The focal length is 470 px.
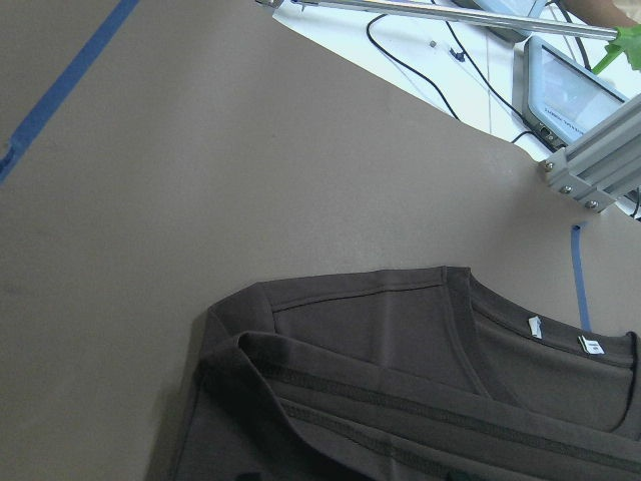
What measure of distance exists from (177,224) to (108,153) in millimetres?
55

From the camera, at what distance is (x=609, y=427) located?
32.5cm

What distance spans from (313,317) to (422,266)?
0.096 meters

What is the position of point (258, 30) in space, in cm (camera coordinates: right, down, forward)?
(-4.8, -16.4, 35.9)

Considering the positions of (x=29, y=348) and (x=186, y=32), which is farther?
(x=186, y=32)

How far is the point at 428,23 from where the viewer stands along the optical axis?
69.5 cm

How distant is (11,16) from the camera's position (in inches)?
10.59

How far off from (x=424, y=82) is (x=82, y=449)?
0.570m

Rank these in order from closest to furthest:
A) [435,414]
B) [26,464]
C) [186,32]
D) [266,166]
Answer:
[26,464] → [435,414] → [266,166] → [186,32]

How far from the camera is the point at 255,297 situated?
0.255 meters

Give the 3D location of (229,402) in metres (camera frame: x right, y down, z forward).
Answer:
(-0.043, 0.075, 0.221)

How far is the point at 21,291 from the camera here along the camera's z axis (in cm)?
20.7

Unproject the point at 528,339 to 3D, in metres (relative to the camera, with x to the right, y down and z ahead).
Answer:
(0.146, 0.068, 0.329)

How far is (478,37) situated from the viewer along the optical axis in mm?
745

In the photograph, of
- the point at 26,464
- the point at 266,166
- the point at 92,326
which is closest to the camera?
the point at 26,464

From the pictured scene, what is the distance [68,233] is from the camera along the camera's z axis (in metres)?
0.227

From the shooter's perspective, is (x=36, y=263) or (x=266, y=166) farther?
(x=266, y=166)

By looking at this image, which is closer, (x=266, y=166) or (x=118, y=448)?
(x=118, y=448)

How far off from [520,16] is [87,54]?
64.9 centimetres

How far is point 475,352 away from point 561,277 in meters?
0.131

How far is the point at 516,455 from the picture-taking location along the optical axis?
278 millimetres

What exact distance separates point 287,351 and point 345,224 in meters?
0.099

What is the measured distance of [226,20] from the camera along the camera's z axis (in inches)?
13.70
